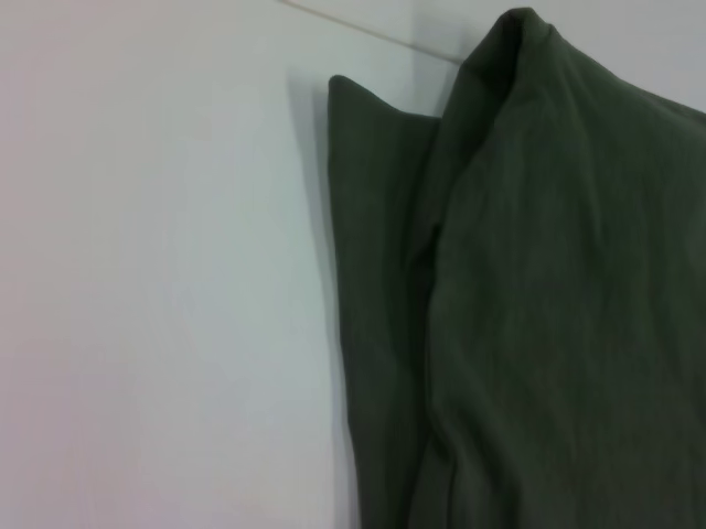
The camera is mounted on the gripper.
the shirt located at [551, 308] z distance from camera (mm) = 243
estimated depth of the spot at [506, 436] (mm) = 218
distance camera to the spot at [681, 54] (mm) = 383
larger camera distance the spot at [522, 220] or the spot at [237, 331] = spot at [522, 220]
lens-to-spot at [459, 282] distance (mm) = 235
depth of the spot at [279, 86] (mm) = 259
